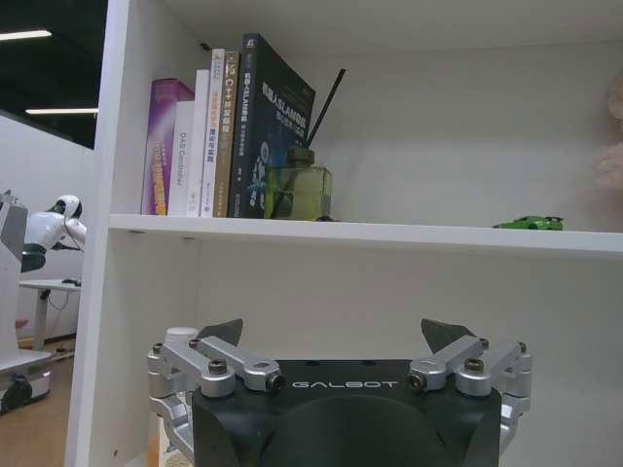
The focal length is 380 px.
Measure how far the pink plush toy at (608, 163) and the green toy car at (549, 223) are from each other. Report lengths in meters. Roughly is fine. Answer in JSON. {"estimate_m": 0.15}
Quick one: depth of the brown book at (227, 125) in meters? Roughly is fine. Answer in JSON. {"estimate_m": 0.50}
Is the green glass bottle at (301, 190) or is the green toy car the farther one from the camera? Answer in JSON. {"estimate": "green glass bottle"}
